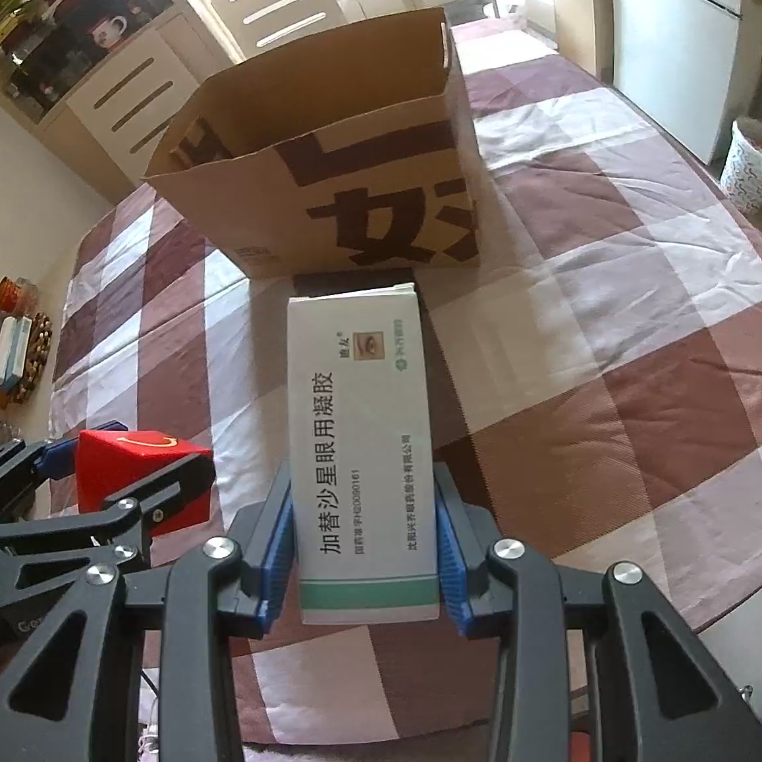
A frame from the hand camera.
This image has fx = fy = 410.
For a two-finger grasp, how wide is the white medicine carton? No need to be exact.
I'd put it at 4 centimeters.
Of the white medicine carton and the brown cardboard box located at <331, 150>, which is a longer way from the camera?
The brown cardboard box, it's more distant.
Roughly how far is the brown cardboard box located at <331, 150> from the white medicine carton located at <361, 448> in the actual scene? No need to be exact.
Close to 18 centimeters.
